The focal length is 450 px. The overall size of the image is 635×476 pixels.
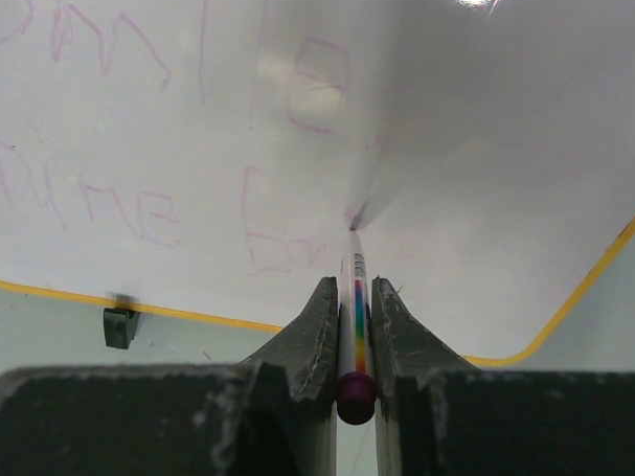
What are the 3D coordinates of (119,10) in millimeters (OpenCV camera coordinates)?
(-71, -82, 169)

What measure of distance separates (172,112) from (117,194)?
5.7 cm

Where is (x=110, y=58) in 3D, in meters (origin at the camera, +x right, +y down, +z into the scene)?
(-0.080, -0.070, 0.181)

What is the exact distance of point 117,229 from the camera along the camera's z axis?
0.242 meters

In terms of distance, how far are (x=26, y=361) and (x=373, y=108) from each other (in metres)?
0.267

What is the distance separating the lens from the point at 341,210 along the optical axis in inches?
8.72

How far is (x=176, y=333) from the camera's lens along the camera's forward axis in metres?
0.304

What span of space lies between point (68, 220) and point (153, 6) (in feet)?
0.406

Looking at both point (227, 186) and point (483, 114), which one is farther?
point (227, 186)

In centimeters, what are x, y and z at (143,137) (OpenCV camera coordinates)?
(-7.5, -4.4, 20.4)

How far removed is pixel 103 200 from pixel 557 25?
21.4 centimetres

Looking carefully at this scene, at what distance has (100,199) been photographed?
0.752ft

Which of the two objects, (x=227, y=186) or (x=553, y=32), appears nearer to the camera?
(x=553, y=32)

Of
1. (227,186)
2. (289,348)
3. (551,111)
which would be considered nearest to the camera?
(289,348)

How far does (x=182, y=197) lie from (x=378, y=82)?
109 millimetres

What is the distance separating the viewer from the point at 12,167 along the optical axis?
0.724 ft

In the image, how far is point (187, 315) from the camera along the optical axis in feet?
0.935

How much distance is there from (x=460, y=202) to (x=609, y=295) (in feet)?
0.681

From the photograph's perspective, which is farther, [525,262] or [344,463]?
[344,463]

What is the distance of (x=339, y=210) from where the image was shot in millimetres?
222

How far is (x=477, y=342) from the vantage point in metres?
0.282

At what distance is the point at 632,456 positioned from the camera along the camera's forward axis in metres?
0.029

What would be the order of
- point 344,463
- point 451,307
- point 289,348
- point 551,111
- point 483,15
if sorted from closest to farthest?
1. point 289,348
2. point 483,15
3. point 551,111
4. point 451,307
5. point 344,463
